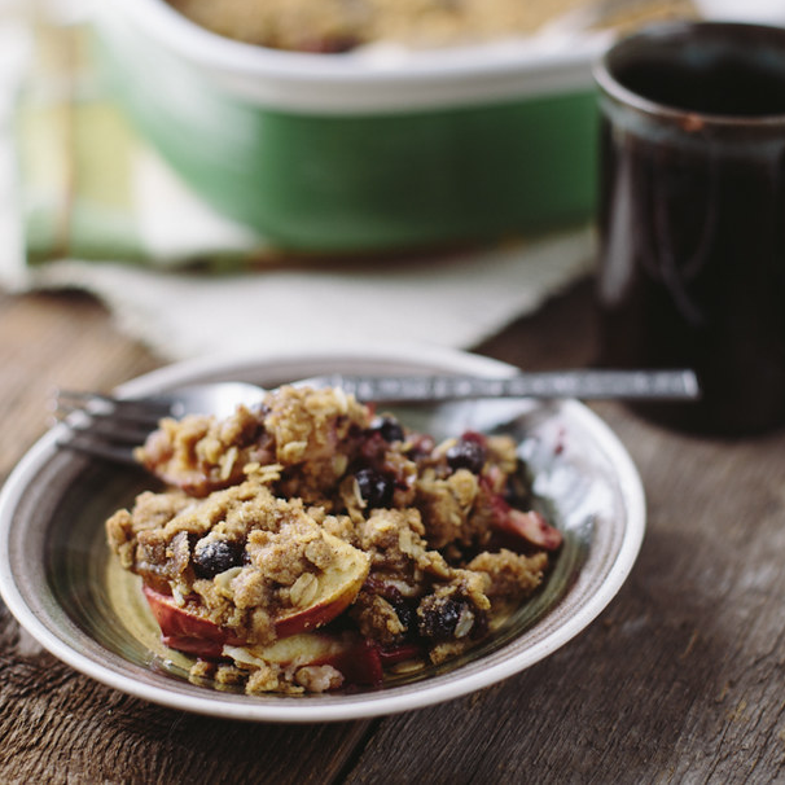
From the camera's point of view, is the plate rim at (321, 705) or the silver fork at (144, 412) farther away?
the silver fork
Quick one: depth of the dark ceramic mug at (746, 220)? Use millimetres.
517 mm
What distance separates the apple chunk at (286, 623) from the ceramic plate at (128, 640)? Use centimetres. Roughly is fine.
4 cm
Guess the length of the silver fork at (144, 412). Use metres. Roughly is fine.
0.18 m
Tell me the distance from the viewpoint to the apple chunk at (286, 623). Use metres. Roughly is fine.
0.43 m
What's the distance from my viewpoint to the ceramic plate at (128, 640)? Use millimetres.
441 mm
